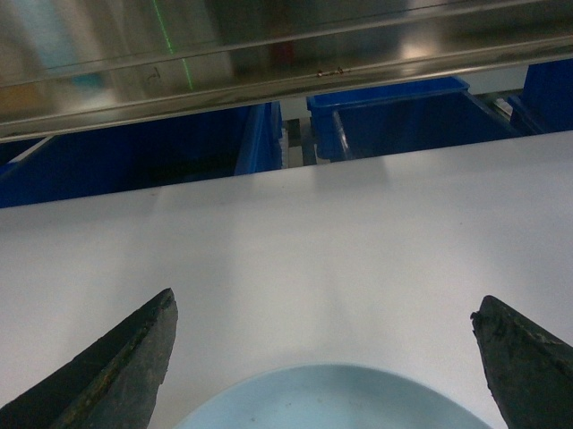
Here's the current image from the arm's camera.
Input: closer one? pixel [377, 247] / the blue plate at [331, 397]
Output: Pretty sure it's the blue plate at [331, 397].
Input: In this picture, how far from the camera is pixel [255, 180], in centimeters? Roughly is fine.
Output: Depth: 29 cm.
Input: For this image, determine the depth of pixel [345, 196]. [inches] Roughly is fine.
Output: Approximately 10 in.
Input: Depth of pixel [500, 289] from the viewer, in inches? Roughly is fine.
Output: Approximately 8 in.
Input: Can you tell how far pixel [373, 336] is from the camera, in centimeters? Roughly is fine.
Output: I'd say 19 cm.
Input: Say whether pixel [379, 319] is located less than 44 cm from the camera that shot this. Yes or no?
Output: Yes
